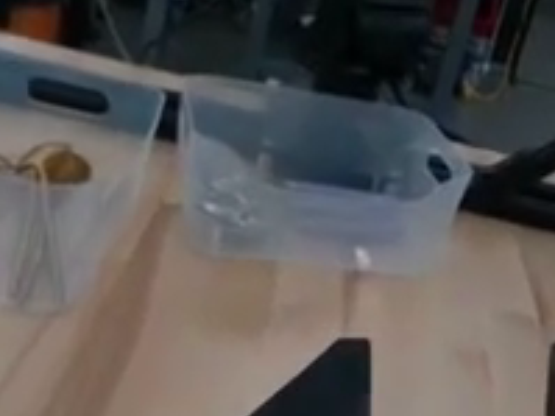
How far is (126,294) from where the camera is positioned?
543mm

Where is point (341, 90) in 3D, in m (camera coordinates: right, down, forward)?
(0.055, -0.096, 0.745)

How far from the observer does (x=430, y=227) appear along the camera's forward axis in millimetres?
628

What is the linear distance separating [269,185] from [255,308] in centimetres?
8.8

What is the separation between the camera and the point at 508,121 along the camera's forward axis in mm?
3860

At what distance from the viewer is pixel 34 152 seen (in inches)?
25.14

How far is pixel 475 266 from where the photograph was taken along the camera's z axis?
674 millimetres

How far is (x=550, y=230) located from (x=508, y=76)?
3617mm

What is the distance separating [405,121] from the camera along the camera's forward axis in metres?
0.72

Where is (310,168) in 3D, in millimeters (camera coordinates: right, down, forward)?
(30, -32, 745)

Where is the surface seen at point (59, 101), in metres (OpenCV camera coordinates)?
(-0.151, -0.074, 0.666)

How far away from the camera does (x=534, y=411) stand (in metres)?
0.51

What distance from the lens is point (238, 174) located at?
1.966ft

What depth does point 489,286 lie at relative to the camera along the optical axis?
648 millimetres

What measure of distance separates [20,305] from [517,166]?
0.43 m

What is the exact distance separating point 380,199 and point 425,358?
0.12 metres
